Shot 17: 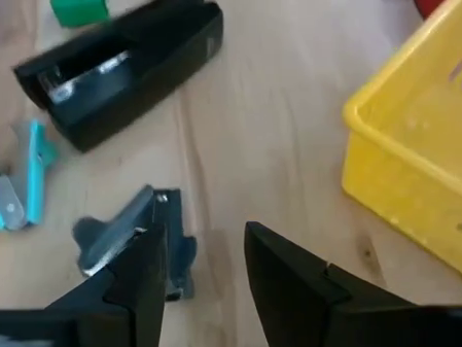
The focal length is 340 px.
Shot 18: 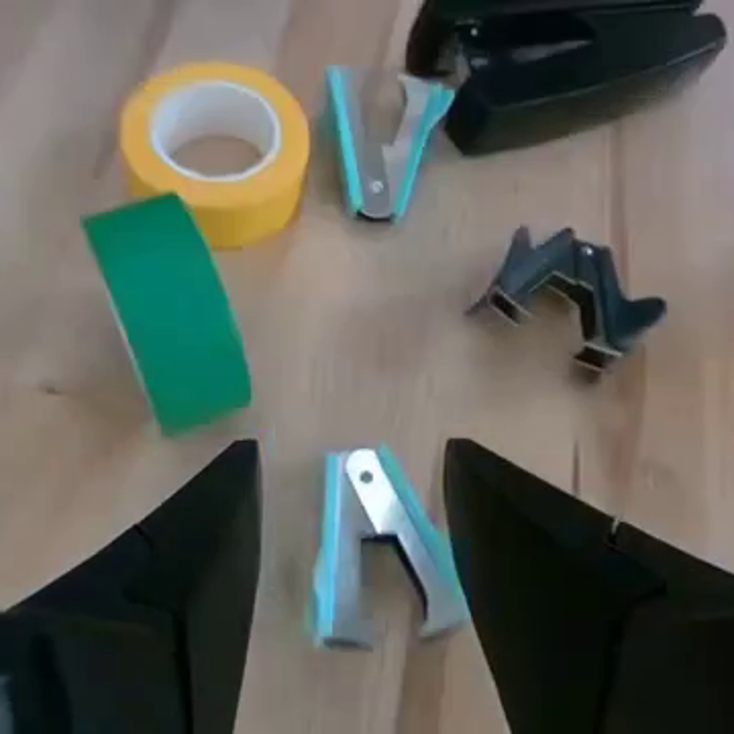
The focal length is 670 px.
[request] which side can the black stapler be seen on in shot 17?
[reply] left
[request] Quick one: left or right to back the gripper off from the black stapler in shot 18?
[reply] left
